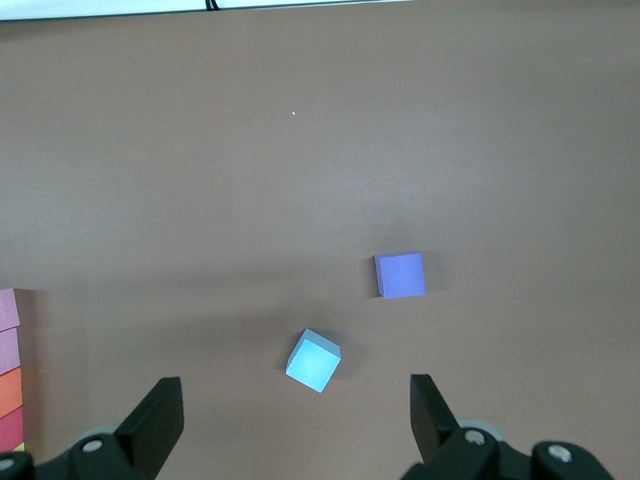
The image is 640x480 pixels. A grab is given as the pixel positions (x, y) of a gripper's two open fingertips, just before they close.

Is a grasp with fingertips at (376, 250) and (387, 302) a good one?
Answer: Yes

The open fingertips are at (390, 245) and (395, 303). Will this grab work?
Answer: Yes

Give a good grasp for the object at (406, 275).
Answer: [[372, 276], [425, 269]]

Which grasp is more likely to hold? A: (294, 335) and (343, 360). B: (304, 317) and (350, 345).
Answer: A

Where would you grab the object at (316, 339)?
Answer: [[290, 345], [336, 370]]

